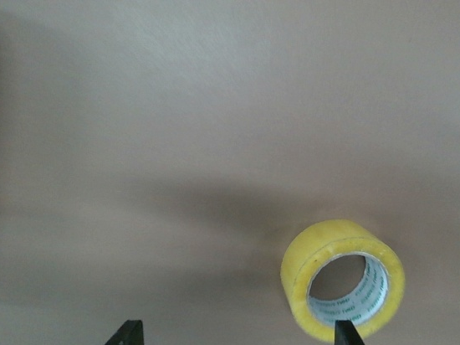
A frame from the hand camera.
The remaining forward travel before the fingers are even with the tape near (370, 306) is 159 mm.
Relative to my fingers, the tape near (370, 306) is on my right.
